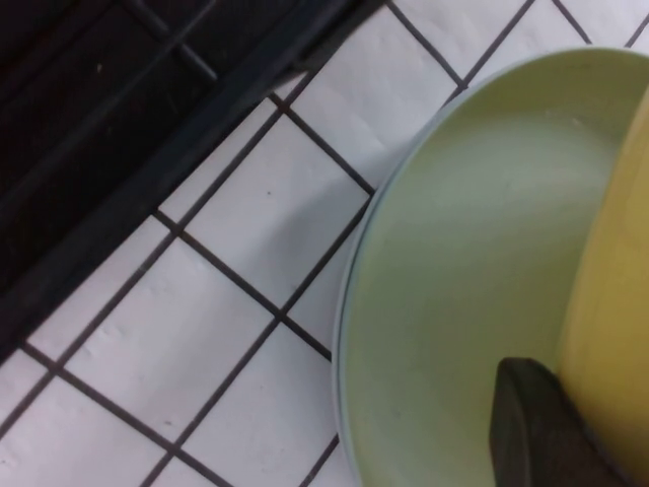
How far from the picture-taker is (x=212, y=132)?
16.9cm

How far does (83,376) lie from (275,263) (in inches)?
2.35

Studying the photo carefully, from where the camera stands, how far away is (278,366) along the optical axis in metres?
0.18

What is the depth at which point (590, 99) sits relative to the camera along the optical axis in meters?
0.19

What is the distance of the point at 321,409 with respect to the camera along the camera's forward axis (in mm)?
188

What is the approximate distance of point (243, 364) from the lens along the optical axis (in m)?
0.18

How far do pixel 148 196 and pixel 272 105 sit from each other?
1.78 inches

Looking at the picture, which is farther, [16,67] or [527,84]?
[527,84]

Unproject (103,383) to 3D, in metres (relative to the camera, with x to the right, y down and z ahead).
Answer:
(-0.060, 0.036, 0.166)

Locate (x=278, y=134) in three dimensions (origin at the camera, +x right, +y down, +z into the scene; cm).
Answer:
(-1.4, -3.4, 18.1)

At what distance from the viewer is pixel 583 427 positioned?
3.48 inches

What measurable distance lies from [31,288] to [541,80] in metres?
0.15

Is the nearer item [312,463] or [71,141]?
[71,141]

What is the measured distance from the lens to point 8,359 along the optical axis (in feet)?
0.52

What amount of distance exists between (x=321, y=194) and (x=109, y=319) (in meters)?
0.07

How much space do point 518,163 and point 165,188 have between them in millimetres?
109

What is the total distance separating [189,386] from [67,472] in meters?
0.04

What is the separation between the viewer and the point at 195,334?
175 mm

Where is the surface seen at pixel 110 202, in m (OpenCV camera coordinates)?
(-0.056, -0.012, 0.160)

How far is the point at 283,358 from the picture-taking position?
0.602ft

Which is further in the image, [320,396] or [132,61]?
[320,396]
